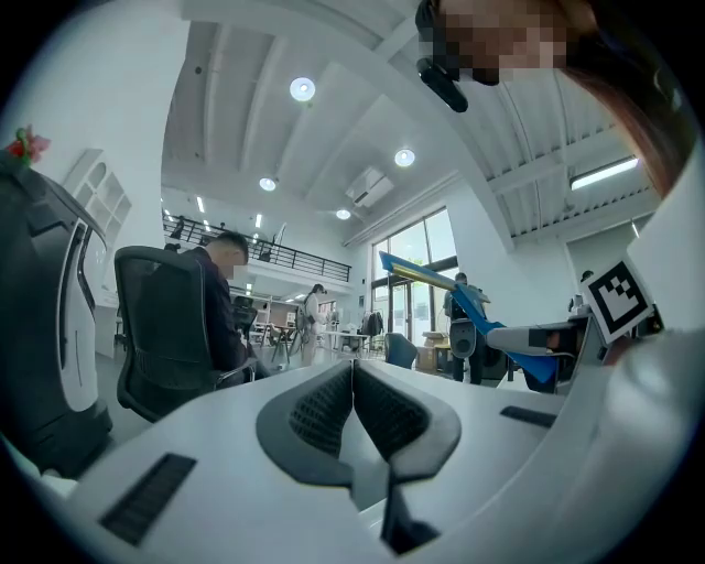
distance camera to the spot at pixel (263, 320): 5.87 meters
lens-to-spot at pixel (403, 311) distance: 5.47 meters
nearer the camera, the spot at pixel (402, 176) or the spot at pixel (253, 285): the spot at pixel (402, 176)
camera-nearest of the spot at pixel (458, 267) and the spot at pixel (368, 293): the spot at pixel (458, 267)
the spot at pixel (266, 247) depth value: 6.07 meters
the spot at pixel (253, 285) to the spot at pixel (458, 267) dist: 7.20 meters
